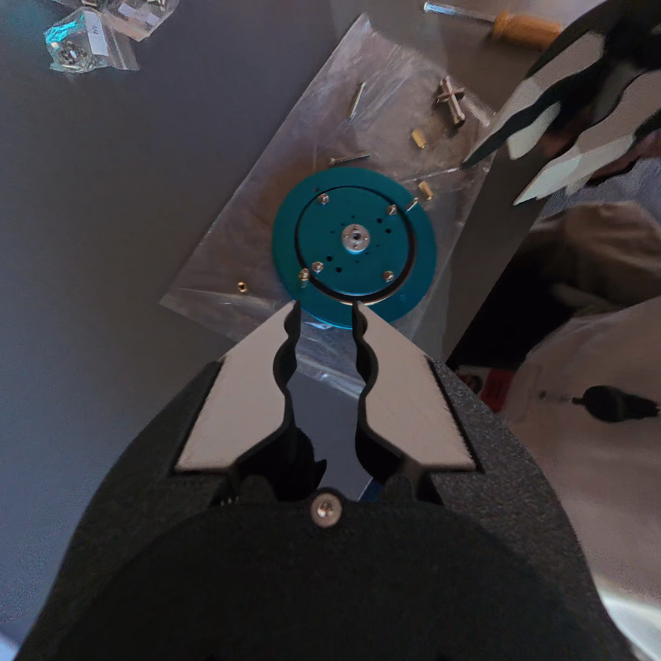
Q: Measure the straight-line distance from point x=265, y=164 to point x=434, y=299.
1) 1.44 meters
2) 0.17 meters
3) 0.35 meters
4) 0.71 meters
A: 2
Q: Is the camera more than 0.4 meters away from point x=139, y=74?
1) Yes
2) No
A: 2
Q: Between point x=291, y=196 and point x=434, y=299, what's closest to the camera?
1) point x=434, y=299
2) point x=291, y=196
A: 2
